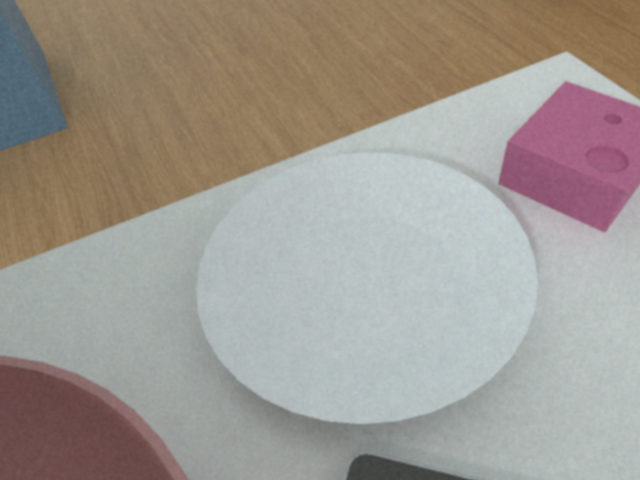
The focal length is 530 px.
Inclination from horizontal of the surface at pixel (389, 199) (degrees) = 25°
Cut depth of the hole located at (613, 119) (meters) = 0.005 meters
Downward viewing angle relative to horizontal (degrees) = 48°
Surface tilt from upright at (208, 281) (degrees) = 63°
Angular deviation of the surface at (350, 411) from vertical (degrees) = 63°
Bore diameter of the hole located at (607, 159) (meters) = 0.023 meters
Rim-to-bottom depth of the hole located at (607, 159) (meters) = 0.004 meters
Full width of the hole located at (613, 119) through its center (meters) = 0.010 meters
